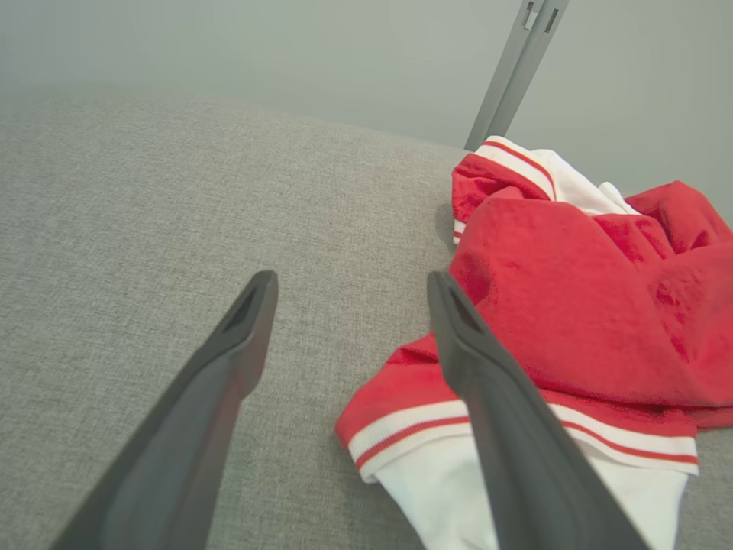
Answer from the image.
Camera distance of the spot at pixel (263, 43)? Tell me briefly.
0.597 meters or so.
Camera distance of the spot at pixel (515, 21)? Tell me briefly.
0.614 meters or so.
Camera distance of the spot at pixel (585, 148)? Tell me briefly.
0.706 meters or so.
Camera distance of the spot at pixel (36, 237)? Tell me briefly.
0.179 meters or so.
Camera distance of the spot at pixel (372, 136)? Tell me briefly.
0.356 meters or so.
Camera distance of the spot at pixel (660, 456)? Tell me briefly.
0.161 meters or so.
